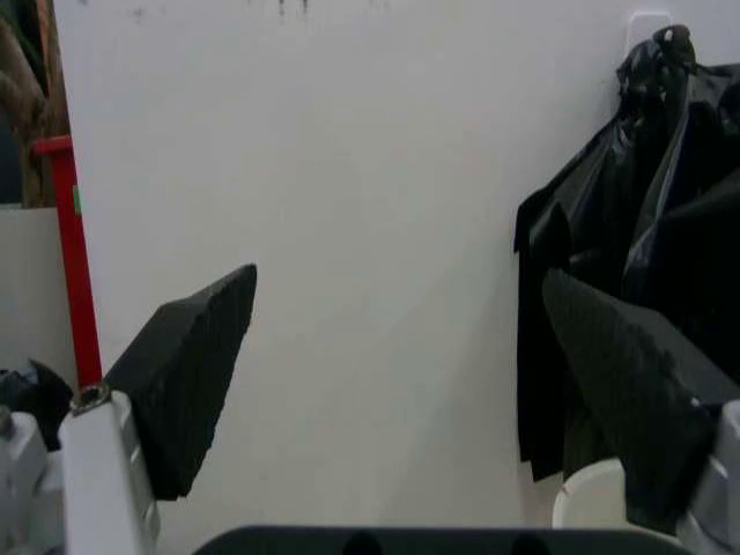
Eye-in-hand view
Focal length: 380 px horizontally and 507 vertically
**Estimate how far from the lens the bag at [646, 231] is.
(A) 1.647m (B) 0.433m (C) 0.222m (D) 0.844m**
B

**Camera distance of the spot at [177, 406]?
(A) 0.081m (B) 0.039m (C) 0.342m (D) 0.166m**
A

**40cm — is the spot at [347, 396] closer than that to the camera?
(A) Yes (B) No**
B

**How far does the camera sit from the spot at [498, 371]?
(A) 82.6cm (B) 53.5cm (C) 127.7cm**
B

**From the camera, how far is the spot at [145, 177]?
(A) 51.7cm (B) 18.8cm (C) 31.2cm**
A

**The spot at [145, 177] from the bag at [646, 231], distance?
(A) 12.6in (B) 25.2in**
B

